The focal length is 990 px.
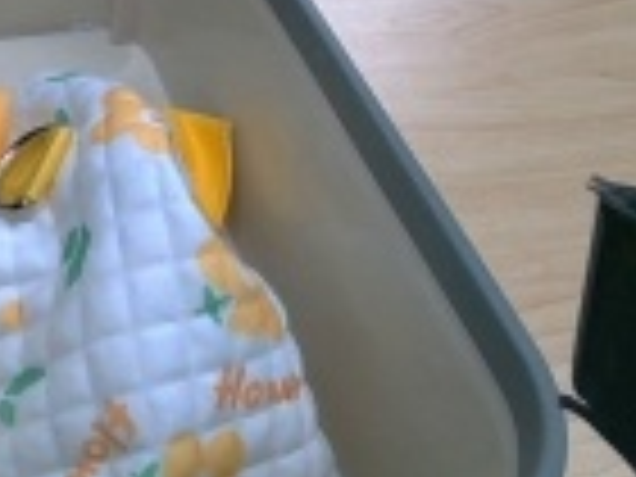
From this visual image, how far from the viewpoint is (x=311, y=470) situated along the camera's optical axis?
8.82 inches

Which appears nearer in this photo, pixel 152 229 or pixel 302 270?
pixel 152 229

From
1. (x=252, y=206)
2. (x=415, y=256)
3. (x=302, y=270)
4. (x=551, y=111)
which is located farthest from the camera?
(x=551, y=111)

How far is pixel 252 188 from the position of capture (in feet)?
1.016

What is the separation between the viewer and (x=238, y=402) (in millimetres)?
205

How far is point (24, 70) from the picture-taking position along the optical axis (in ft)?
1.160

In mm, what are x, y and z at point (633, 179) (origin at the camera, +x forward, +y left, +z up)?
(403, -115, 23)

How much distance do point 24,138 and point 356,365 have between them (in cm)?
10.2

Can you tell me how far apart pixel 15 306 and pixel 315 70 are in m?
0.105

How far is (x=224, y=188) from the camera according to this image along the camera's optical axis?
0.311 meters

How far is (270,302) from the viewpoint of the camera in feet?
0.710

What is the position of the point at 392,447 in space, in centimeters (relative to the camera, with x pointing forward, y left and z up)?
(25.0, -1.7, -5.0)

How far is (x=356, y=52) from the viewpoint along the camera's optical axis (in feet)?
1.365

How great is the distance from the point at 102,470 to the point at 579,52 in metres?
0.327

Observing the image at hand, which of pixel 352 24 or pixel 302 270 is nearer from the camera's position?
pixel 302 270

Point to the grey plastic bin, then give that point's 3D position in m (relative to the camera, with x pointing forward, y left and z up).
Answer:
(420, 302), at (0.236, -0.022, -0.014)

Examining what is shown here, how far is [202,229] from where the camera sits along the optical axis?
0.202 metres

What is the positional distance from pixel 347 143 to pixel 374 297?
0.130 feet
